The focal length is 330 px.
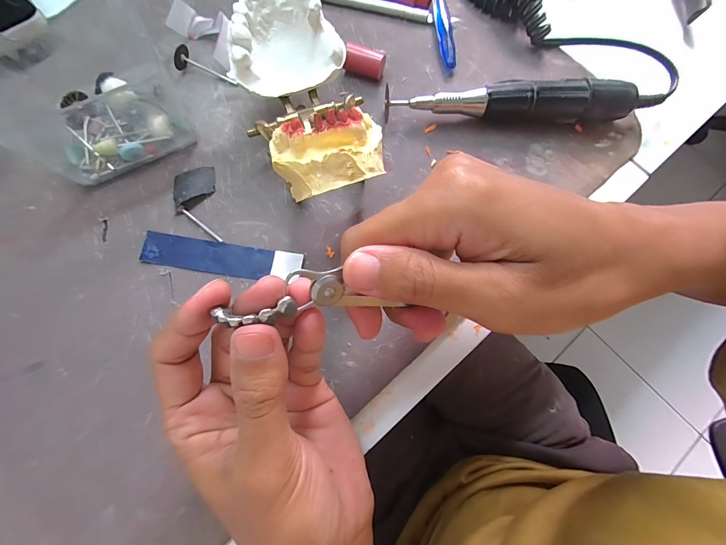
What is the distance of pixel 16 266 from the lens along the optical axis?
0.687 feet

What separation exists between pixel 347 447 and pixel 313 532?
0.043 metres

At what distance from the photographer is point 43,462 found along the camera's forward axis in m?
0.180

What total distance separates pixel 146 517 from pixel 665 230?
0.925 feet

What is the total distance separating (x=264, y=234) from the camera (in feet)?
0.720

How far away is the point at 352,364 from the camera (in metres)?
0.198

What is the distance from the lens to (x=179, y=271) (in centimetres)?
21.0

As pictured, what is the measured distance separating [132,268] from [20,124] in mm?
101

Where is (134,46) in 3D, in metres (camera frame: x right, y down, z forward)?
(-0.179, -0.177, 0.257)

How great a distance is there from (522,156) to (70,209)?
0.315m

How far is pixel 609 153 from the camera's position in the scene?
241mm

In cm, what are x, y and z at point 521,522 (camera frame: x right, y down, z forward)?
(14.3, 22.5, 29.5)

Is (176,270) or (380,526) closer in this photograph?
(176,270)

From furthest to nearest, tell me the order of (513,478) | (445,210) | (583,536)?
(513,478) > (583,536) > (445,210)

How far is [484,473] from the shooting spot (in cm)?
36.6

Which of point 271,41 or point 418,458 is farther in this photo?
point 418,458

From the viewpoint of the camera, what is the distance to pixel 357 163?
154 millimetres

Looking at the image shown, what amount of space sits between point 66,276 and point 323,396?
18.2cm

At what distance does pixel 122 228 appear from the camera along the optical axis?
0.218 metres

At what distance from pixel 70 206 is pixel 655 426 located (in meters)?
1.337

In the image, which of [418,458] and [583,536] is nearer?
[583,536]

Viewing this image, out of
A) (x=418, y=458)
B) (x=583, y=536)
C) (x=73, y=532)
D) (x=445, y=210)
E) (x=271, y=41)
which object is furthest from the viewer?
(x=418, y=458)

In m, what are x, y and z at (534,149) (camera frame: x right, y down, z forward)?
(0.127, -0.090, 0.242)
